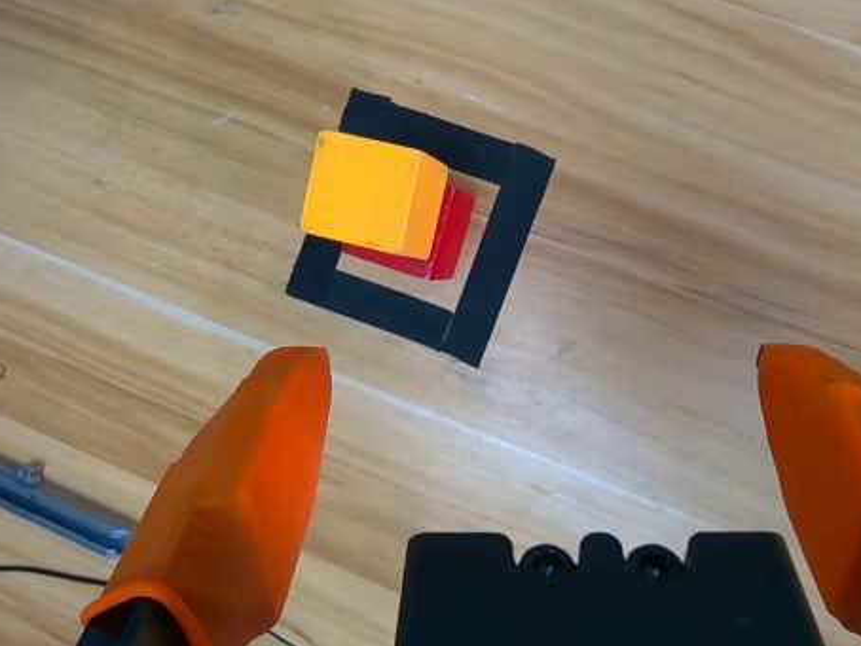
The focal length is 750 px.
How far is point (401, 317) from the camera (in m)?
0.35
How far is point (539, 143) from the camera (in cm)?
33.7
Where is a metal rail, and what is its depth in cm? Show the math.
Position in the image: (4, 487)
Edges: (5, 506), (26, 463)
Apparent size = √((26 - 5)² + (506 - 463)²) = 48 px
Real size ≈ 2.3 cm
Depth = focal length · real size / apparent size = 750 · 2.3 / 48 = 35.9 cm
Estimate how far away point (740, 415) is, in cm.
33.2
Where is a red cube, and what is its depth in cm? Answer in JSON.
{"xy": [454, 235], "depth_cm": 32.4}
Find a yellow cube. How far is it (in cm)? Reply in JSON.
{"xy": [368, 192], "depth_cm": 26.8}
